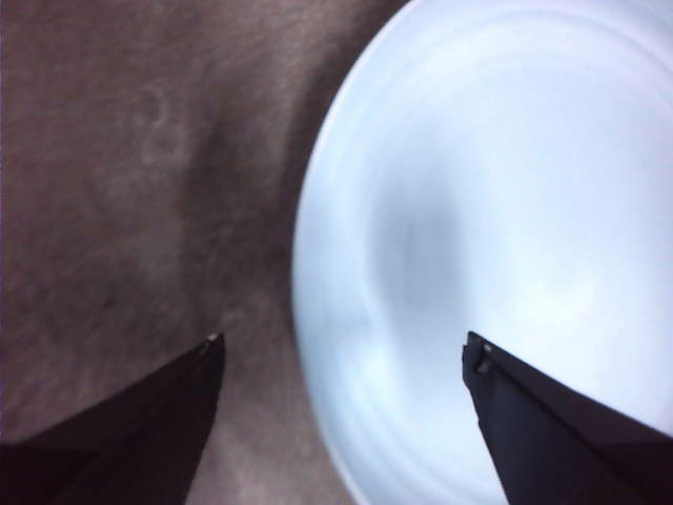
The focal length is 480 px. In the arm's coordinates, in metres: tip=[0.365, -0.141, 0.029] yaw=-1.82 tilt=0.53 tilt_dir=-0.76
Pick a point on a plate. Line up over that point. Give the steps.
Plate: at (489, 181)
Where the gripper would land: (330, 344)
Error right in the image: about 0.057 m
Error up in the image: about 0.055 m
Image right, in the arm's axes = (cos(yaw), sin(yaw)) = (cos(-1.82), sin(-1.82)) = (-0.247, -0.969)
Image up, in the arm's axes = (-sin(yaw), cos(yaw)) = (0.969, -0.247)
Move = error right * image right + error up * image up = 0.057 * (-0.247, -0.969) + 0.055 * (0.969, -0.247) = (0.039, -0.069) m
Goal = tip + move = (0.365, -0.141) + (0.039, -0.069) = (0.404, -0.210) m
Length of the move = sqrt(0.039^2 + (-0.069)^2) = 0.079 m
Lined up before moving (within 0.02 m)? 0.079 >= 0.02, so no
